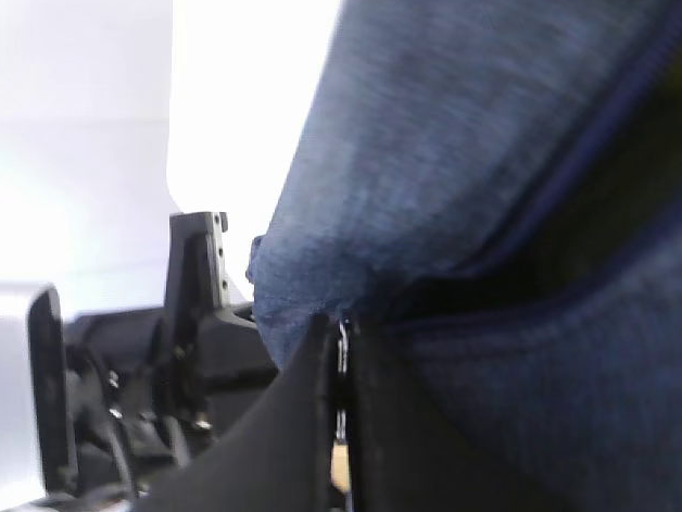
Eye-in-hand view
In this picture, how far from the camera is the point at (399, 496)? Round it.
Estimated at 2 inches.
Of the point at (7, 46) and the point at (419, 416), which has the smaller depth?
It looks like the point at (419, 416) is nearer.
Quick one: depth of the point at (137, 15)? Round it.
Around 39 inches.
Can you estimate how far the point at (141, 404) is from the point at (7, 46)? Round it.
I get 35 inches.
